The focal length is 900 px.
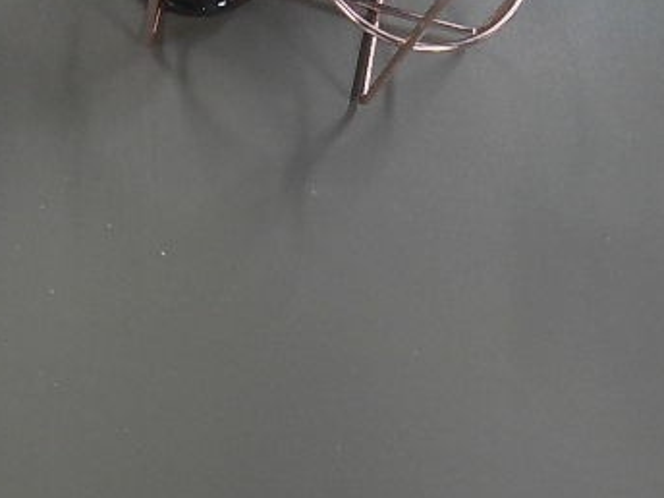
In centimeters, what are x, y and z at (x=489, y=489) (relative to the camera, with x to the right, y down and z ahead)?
(6.1, 9.4, 35.2)

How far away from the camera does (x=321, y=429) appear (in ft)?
1.115

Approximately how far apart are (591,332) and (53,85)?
0.237 metres

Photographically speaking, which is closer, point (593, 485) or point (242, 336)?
point (242, 336)

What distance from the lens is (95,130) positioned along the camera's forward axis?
0.340 metres

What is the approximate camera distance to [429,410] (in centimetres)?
35.2

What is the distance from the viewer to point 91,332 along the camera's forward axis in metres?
0.326

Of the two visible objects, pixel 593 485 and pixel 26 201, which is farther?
pixel 593 485

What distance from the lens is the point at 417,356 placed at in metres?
0.355

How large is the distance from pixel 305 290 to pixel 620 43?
18.6 centimetres

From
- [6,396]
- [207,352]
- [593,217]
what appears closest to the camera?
[6,396]

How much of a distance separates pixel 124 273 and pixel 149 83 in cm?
7.5

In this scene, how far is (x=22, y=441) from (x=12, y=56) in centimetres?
14.3

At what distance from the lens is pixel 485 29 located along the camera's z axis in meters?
0.348

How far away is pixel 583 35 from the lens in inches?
15.84

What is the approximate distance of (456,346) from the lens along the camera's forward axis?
0.359 m

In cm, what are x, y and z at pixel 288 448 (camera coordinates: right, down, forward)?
(-1.6, 7.5, 33.6)

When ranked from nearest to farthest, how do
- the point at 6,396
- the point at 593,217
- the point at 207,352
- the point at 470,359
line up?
the point at 6,396 → the point at 207,352 → the point at 470,359 → the point at 593,217

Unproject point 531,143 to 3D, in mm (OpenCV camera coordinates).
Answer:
(85, -45, 385)

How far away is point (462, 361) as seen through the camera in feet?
1.178

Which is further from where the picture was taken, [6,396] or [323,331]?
[323,331]

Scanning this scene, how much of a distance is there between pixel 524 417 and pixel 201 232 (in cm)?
14.8

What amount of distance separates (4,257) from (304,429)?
0.127 m
